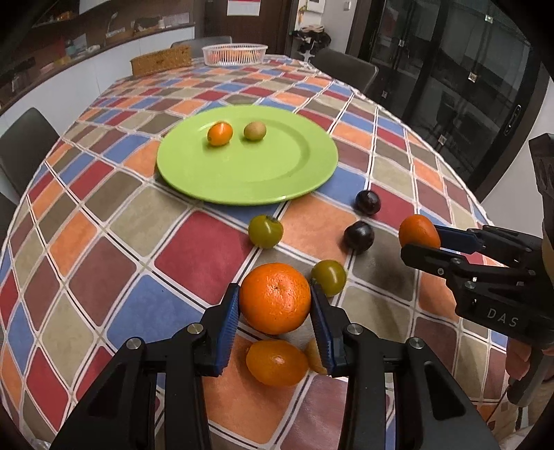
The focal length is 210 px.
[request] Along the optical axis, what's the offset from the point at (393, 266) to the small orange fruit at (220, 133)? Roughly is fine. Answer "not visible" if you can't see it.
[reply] The gap is 50 mm.
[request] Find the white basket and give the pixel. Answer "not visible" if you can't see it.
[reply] (234, 54)
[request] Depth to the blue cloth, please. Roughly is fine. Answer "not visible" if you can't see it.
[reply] not visible
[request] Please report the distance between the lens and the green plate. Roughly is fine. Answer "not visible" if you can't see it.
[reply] Roughly 217 mm.
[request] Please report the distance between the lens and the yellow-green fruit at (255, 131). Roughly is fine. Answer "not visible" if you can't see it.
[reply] Approximately 242 mm.
